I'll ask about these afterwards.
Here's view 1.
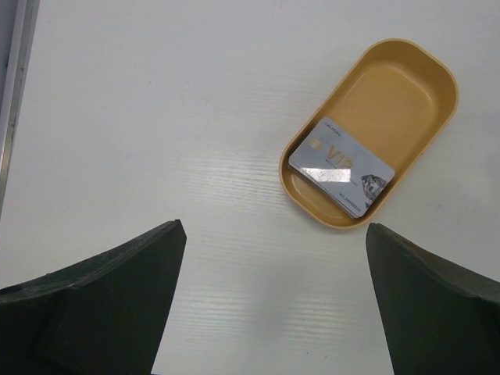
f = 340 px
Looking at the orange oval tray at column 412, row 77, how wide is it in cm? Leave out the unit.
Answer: 10.7
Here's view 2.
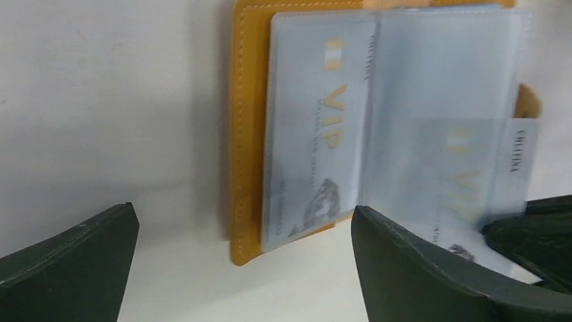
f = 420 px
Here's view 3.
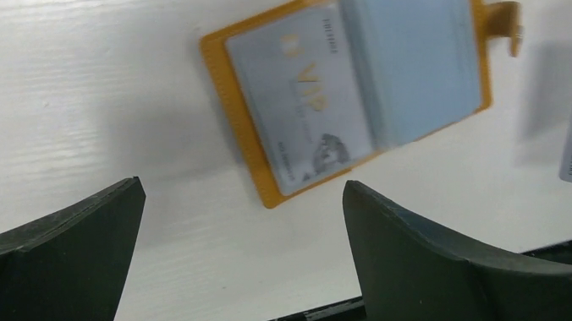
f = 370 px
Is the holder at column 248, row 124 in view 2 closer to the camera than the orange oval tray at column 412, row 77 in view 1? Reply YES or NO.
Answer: YES
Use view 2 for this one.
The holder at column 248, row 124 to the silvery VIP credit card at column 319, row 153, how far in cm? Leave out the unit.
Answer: 3.8
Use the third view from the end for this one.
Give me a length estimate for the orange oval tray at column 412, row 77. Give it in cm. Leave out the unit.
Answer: 19.2
